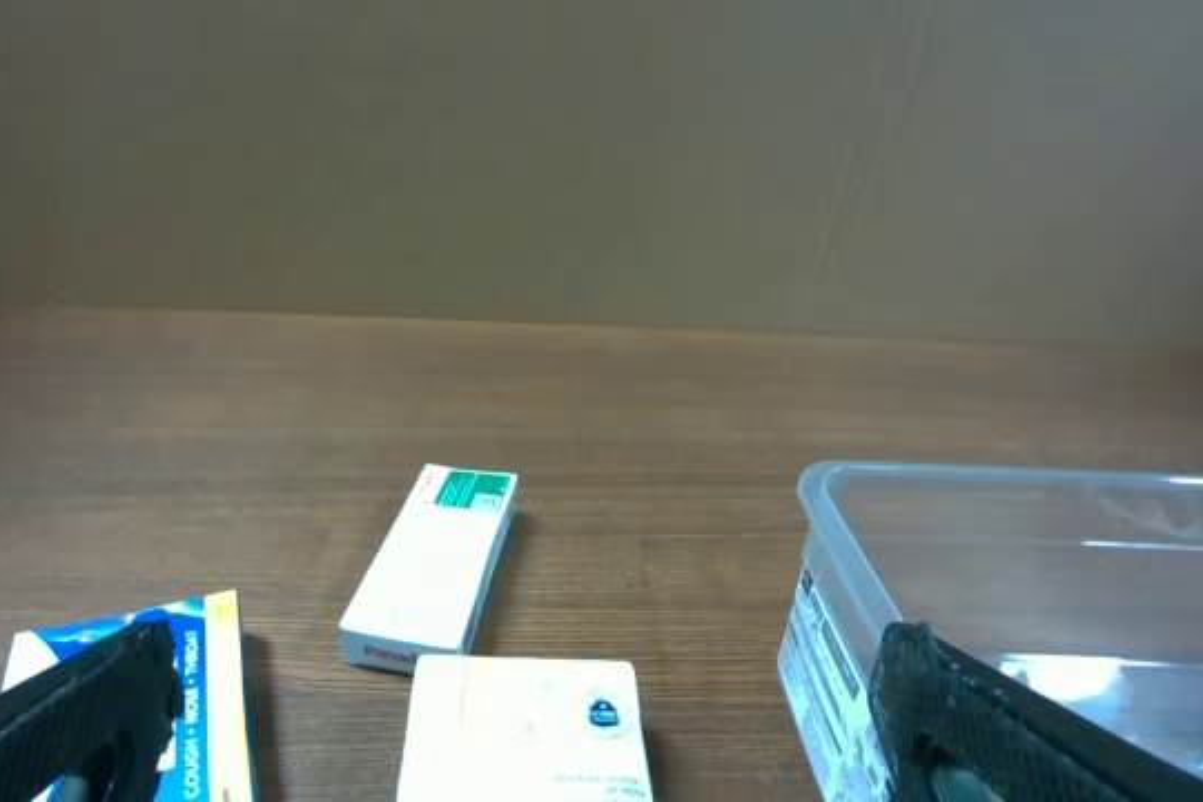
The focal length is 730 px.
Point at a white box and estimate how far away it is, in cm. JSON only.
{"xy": [417, 604], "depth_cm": 30.1}
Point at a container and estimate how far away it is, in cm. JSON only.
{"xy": [1065, 569], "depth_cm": 29.7}
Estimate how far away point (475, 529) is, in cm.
34.5
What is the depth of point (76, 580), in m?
0.335
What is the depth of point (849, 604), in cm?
22.1
